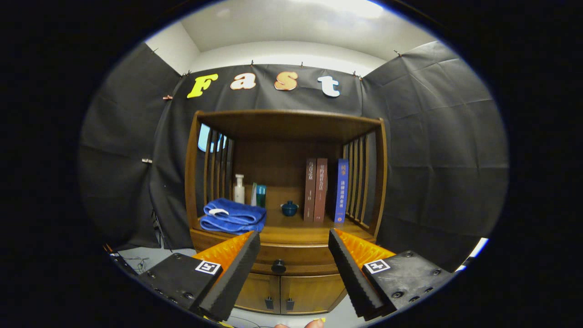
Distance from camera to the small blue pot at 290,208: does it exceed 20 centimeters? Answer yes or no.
yes

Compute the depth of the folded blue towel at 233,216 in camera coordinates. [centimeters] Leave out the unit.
38.9

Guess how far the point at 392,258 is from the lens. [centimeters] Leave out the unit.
6.1

